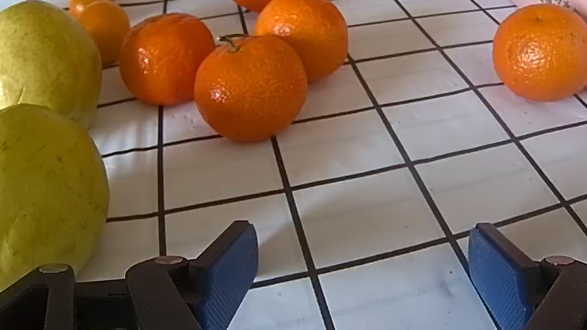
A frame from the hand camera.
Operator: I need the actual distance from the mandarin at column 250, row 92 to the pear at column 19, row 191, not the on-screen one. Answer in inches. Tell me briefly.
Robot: My estimate is 3.8 in.
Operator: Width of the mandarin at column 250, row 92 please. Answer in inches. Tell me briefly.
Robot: It's about 1.7 in across.
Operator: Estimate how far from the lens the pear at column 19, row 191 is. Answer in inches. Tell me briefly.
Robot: About 4.8 in from the camera.
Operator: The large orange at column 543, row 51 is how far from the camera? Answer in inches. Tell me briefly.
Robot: Maybe 8.5 in.
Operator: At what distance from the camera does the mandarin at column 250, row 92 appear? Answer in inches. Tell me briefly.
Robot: It's roughly 7.8 in from the lens.
